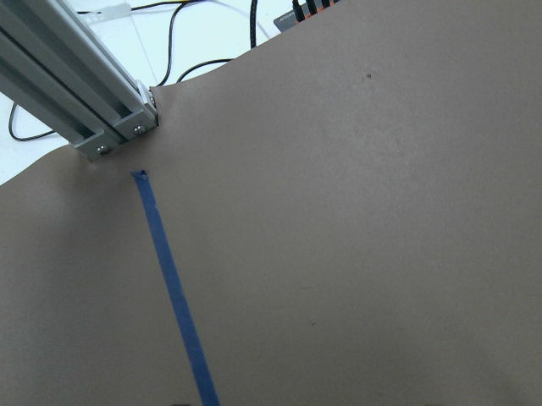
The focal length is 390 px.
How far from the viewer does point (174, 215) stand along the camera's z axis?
28.3 centimetres

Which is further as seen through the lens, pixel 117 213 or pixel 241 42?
pixel 241 42

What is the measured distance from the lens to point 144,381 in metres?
0.24

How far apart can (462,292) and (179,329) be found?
172mm

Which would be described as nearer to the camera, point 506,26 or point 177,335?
point 177,335

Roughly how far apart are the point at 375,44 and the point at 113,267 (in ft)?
0.84

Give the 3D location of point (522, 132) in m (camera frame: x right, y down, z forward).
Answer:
(0.159, -0.044, 0.248)

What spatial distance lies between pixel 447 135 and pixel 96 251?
259mm

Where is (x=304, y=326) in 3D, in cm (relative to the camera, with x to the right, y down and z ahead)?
(1.9, 7.4, 23.4)

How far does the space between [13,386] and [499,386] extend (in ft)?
0.98

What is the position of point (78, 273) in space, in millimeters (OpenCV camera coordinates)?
(-140, 52, 283)

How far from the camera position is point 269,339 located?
0.23 meters

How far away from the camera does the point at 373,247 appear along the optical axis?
242 mm

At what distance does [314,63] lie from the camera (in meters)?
0.31

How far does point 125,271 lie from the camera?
27.5 centimetres

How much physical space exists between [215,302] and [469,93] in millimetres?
221

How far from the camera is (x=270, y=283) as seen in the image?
24.8 centimetres

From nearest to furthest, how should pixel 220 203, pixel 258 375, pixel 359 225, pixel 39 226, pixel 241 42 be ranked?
pixel 258 375
pixel 359 225
pixel 220 203
pixel 39 226
pixel 241 42

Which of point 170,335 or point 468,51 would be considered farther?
point 468,51

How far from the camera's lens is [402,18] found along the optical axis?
30.4cm

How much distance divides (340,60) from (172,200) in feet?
0.55

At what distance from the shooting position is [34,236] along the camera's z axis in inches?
12.01

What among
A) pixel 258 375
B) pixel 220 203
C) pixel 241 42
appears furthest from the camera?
pixel 241 42
